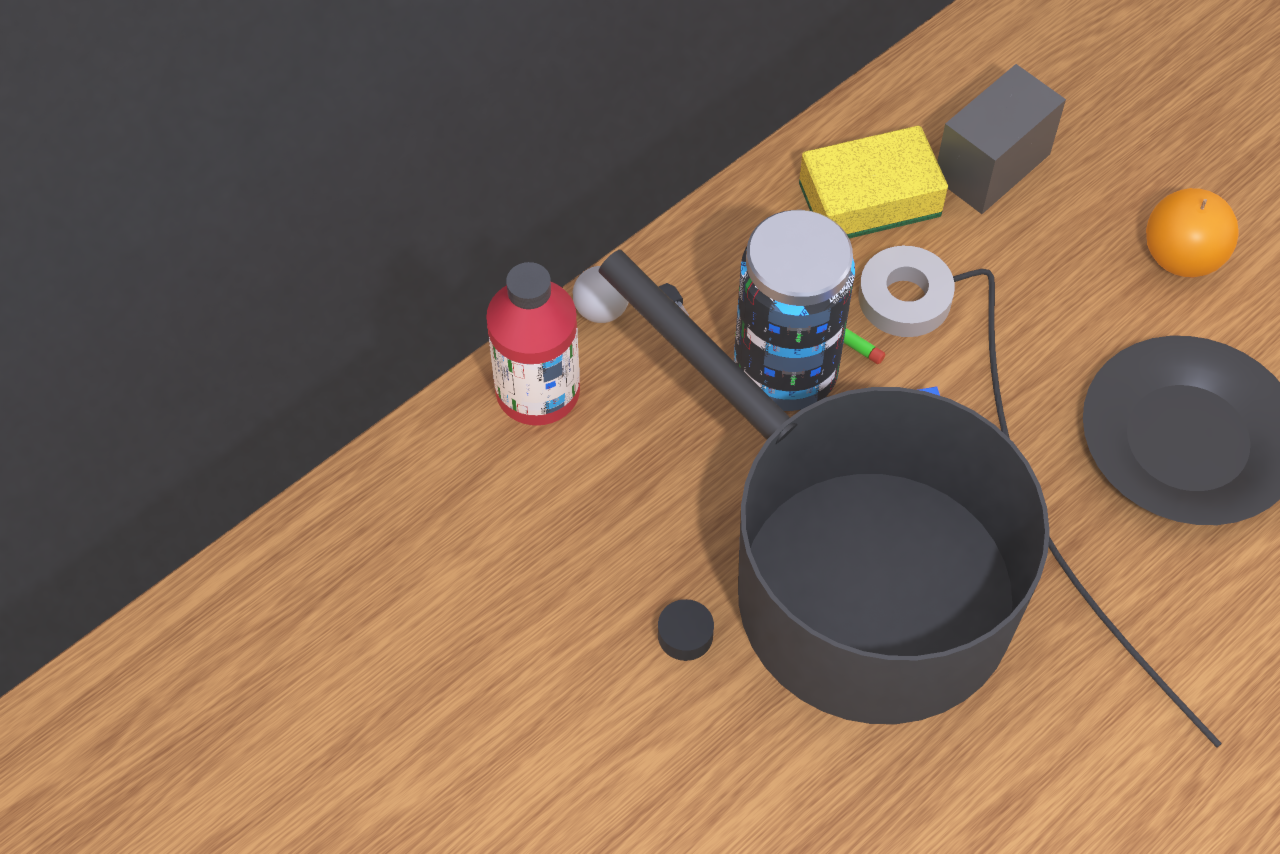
### Please tell me whether the spot at [797, 100] or the plate at pixel [1187, 429] is farther from the camera.
A: the spot at [797, 100]
B: the plate at pixel [1187, 429]
A

### What depth would a depth sensor at the camera report for the ball at pixel [597, 297]?
A: 3.87 meters
B: 2.38 meters
C: 6.28 meters
D: 1.47 meters
D

### the depth at the pot at pixel [871, 535]?
A: 1.41 meters
B: 0.73 meters
A

### Is the spot at [798, 263] more distant from the camera than 0.7 meters?
A: No
B: Yes
B

### Looking at this photo, what's the depth of the spot at [829, 603]?
A: 2.84 meters
B: 1.98 meters
C: 1.38 meters
D: 0.96 meters
C

### How far from the camera would you say the spot at [950, 623] is?
A: 1.37 meters
B: 0.91 meters
A

### how about the spot at [796, 191], is it farther than 3.8 meters from the camera
A: Yes
B: No
B

